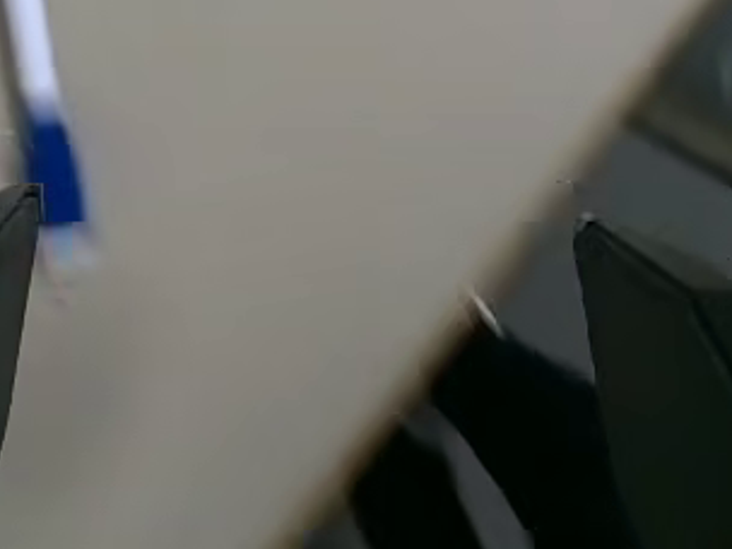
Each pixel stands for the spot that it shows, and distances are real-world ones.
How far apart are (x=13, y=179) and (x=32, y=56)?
3.4 cm

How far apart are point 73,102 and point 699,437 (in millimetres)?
183

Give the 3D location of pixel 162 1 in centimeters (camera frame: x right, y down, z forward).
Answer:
(-5.1, -6.9, 23.1)

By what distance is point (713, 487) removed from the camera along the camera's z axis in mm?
97

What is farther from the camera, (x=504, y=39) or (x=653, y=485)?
(x=504, y=39)

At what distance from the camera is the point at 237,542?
0.295m

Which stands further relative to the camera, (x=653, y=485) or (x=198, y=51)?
(x=198, y=51)

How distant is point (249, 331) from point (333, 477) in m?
0.056

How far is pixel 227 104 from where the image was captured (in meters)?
0.245

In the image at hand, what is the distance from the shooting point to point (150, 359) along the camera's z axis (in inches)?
10.53

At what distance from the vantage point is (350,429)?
28.9 cm

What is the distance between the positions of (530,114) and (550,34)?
0.071 feet

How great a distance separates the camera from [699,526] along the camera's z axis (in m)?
0.100

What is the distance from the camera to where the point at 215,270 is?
0.858 ft

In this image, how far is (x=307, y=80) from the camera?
248 millimetres

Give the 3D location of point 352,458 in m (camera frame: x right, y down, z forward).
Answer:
(-0.005, 0.055, 0.293)

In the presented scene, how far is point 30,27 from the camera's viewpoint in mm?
223

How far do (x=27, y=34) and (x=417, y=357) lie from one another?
14.2 centimetres

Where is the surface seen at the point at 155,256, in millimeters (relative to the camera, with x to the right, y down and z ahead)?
(-58, -5, 257)

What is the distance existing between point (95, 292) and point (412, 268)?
0.293ft

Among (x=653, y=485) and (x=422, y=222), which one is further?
(x=422, y=222)
